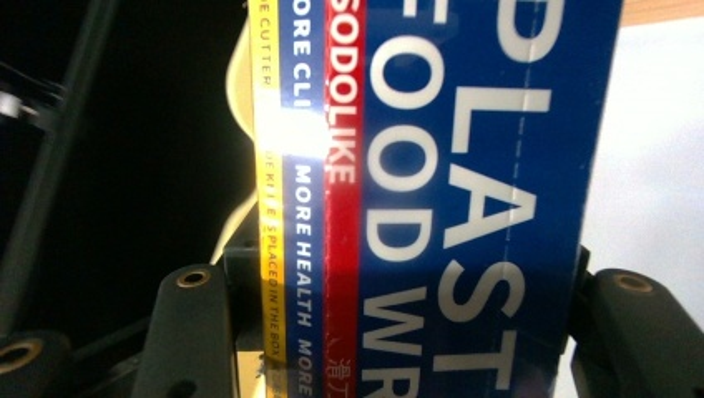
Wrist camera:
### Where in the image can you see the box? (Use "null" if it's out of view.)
(465, 199)

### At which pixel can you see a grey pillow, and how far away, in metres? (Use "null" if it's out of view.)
null

